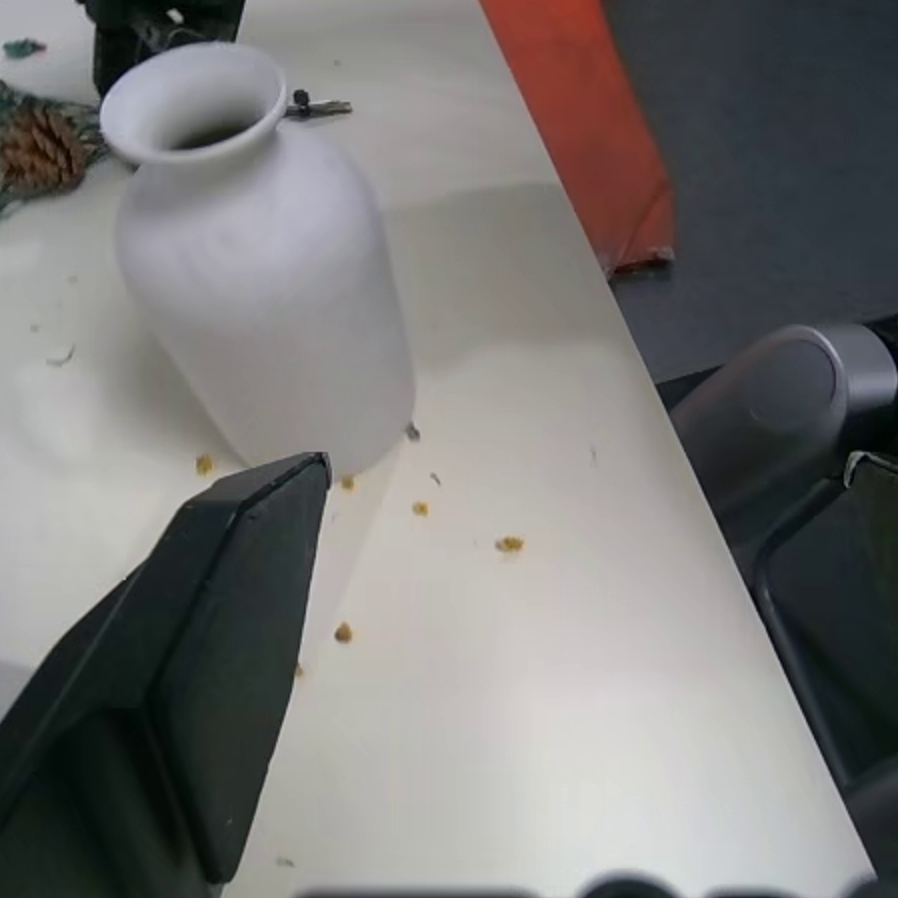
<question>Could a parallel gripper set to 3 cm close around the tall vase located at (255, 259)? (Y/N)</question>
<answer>N</answer>
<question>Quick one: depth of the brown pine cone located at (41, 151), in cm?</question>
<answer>36 cm</answer>
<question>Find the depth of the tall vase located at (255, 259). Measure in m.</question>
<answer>0.20 m</answer>
